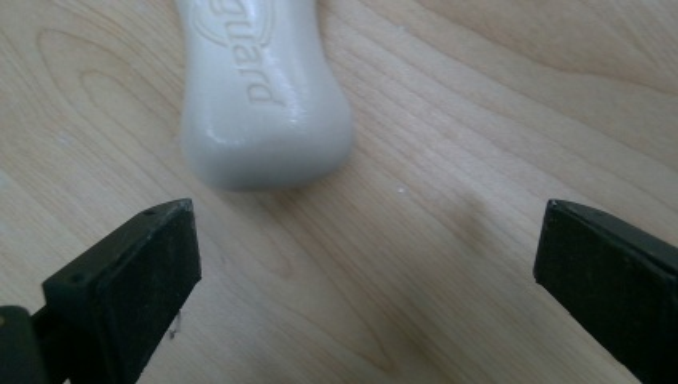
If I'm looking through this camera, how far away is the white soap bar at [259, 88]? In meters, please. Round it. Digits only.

0.09

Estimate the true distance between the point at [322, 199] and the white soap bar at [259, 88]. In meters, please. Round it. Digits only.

0.04

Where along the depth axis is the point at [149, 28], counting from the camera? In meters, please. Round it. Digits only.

0.12

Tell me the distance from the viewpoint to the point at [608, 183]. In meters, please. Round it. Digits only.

0.11

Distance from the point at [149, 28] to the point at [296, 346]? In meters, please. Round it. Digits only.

0.12

